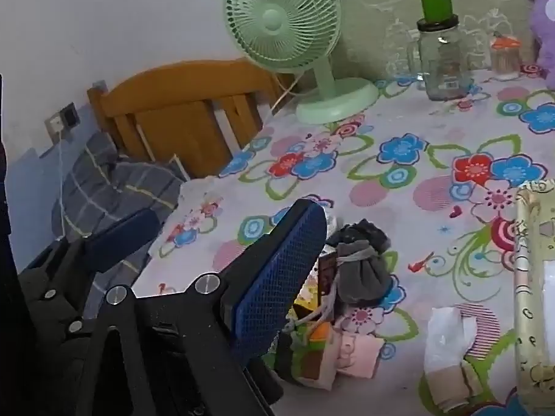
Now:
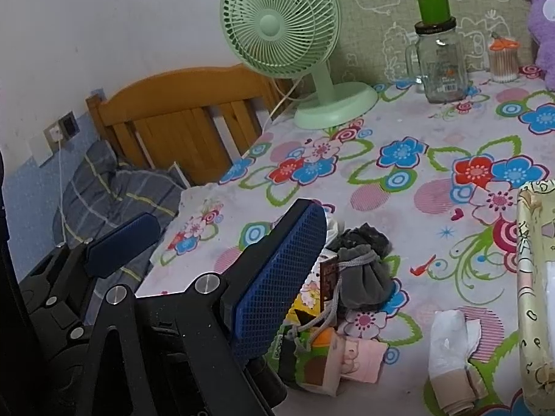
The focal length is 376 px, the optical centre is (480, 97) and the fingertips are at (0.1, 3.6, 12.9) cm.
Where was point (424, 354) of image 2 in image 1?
[420, 350]
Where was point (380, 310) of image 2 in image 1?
[377, 305]
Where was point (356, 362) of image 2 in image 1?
[353, 356]
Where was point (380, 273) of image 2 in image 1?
[378, 269]
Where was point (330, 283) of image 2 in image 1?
[327, 277]
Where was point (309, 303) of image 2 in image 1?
[307, 298]
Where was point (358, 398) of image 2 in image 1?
[353, 392]
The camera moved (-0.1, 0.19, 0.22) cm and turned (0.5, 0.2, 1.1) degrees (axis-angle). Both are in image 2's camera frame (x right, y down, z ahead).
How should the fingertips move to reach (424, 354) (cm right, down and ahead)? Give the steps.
Same point in image 1: (420, 350)
Lens distortion: too large to triangulate
Depth ≈ 24.6 cm
Right of the camera ≈ -4.4 cm
Down from the camera ≈ 20.5 cm
From the fingertips = (right, down, depth) − fingertips = (-4.4, 20.5, 24.6) − (0.1, 3.6, 12.9) = (-4.5, 16.9, 11.7) cm
Would closing now pinch that exact spot? no
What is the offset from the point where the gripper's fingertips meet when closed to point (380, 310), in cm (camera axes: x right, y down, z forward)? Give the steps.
Same point in image 1: (377, 305)
Lens distortion: too large to triangulate
Depth ≈ 28.9 cm
Right of the camera ≈ -9.0 cm
Down from the camera ≈ 19.1 cm
From the fingertips = (right, down, depth) − fingertips = (-9.0, 19.1, 28.9) − (0.1, 3.6, 12.9) = (-9.1, 15.5, 16.0) cm
Would closing now pinch that exact spot? no
